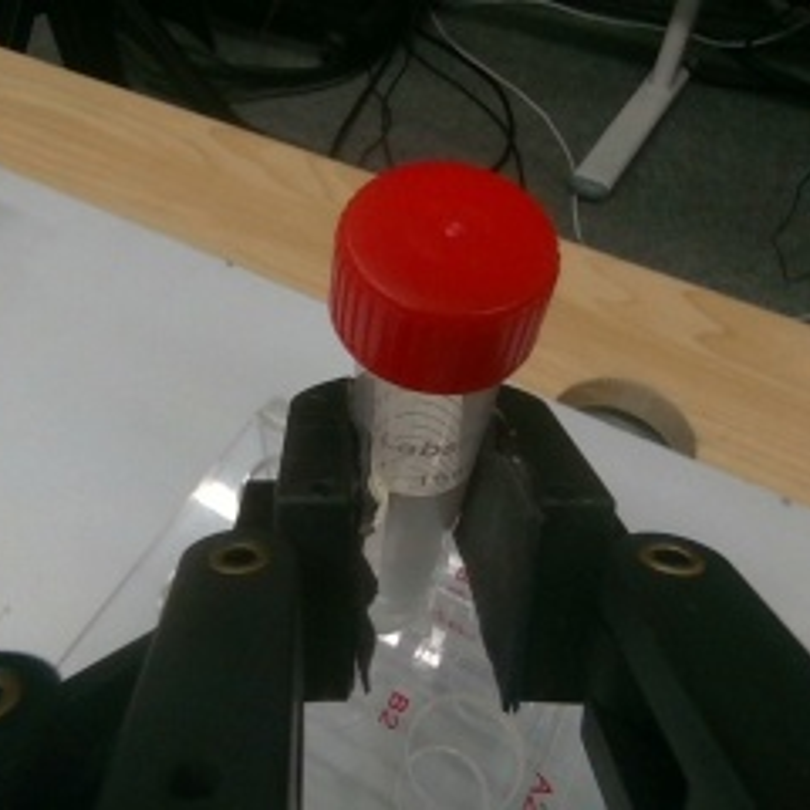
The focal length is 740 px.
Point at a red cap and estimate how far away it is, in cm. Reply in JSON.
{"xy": [447, 244], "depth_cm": 5.4}
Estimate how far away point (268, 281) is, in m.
0.272
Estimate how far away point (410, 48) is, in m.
1.565
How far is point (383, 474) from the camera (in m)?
0.083
